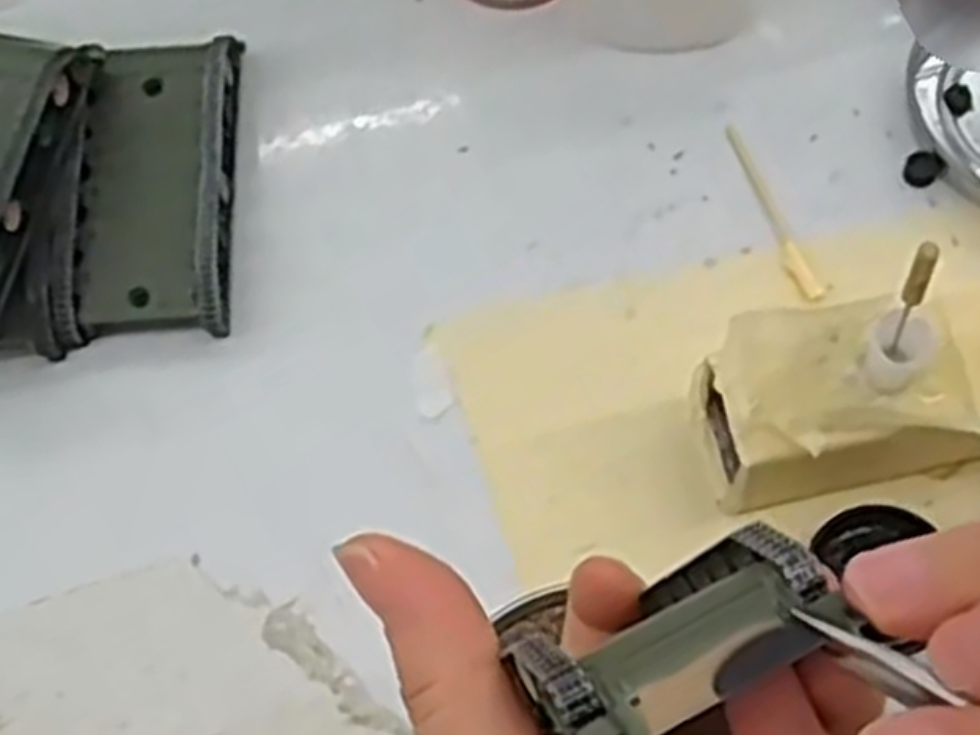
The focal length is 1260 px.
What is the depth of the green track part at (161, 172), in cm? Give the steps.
Edge pixels: (165, 47), (151, 329)
True size ≈ 7.7 cm
Size in pixels = sqrt((165 - 151)^2 + (329 - 47)^2) = 282 px
Distance = focal length * true size / size in pixels = 1260 * 7.7 / 282 = 34.4 cm
